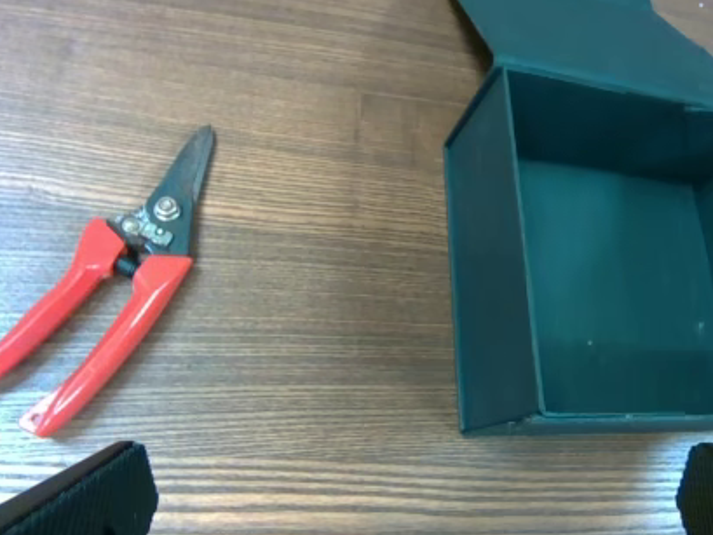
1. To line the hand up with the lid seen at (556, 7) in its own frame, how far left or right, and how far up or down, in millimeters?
You'd move 96 millimeters right and 63 millimeters up.
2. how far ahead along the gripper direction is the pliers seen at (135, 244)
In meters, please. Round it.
The pliers seen at (135, 244) is 0.18 meters ahead.
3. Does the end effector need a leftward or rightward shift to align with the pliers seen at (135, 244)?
The answer is left.
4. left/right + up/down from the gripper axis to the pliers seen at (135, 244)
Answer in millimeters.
Go 137 millimeters left and 36 millimeters down.
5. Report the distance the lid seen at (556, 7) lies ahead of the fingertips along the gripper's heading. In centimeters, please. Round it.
37 centimeters in the pointing direction.
